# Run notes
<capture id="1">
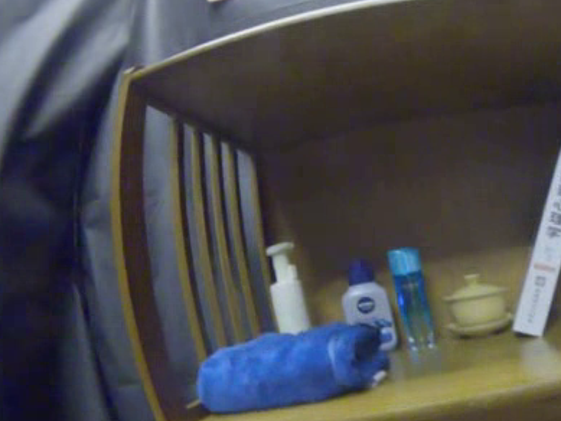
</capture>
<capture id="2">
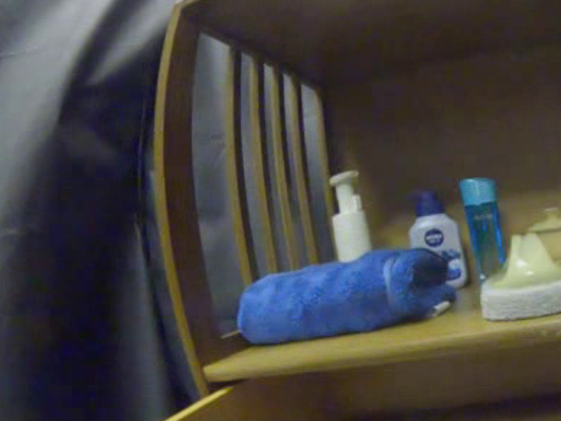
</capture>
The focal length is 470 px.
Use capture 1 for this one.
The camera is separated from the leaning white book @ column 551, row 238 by 17.4in.
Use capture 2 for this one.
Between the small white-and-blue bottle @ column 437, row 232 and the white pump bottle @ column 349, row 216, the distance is 4.4in.
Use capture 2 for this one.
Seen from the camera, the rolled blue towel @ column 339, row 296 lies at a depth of 14.1in.
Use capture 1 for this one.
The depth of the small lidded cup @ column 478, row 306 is 20.2in.
